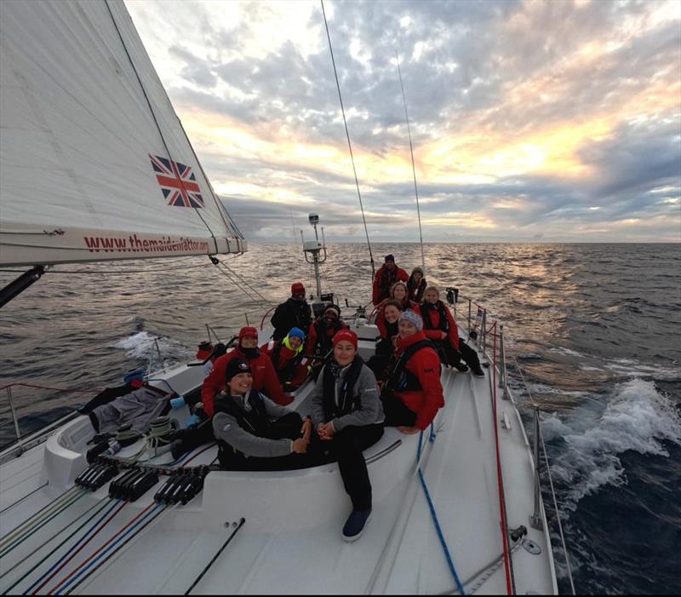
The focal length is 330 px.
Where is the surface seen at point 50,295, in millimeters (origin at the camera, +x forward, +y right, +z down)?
(20594, -18228, -161)

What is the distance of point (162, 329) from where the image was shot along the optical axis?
13211 millimetres

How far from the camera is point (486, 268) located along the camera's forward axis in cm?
3416

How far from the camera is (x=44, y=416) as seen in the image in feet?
22.5

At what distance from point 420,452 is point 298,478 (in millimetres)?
1205

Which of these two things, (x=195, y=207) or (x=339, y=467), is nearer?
(x=339, y=467)

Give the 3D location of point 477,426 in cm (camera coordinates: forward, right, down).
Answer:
(359, 151, 140)

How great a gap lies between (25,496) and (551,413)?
23.6ft

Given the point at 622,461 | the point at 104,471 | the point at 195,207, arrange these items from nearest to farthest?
the point at 104,471 < the point at 195,207 < the point at 622,461

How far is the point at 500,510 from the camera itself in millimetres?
2455

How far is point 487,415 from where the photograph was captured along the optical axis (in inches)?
152

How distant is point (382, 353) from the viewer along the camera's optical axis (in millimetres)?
4434

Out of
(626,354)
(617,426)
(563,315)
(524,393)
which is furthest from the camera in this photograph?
(563,315)

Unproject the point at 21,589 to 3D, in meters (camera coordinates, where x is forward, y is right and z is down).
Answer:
(1.97, -1.91, 1.75)

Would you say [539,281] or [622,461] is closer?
[622,461]

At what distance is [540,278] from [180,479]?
28923 millimetres

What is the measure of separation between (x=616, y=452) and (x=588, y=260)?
52.8 metres

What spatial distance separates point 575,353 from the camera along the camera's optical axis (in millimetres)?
9289

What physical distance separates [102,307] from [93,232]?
18.8 meters

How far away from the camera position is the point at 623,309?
14688 millimetres

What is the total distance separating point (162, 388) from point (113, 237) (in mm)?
2658

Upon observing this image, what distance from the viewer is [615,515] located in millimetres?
3588
